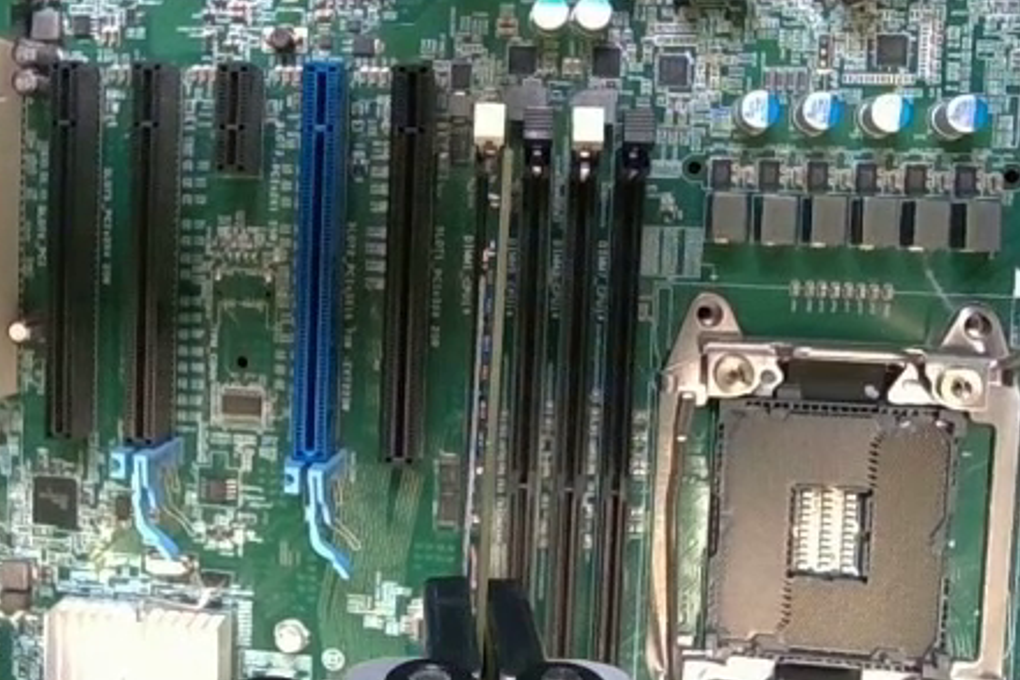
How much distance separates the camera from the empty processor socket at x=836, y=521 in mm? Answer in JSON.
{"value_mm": 201}
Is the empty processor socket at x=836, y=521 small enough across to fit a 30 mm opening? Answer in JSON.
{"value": false}
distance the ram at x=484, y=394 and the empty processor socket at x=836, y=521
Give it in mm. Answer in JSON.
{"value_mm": 83}
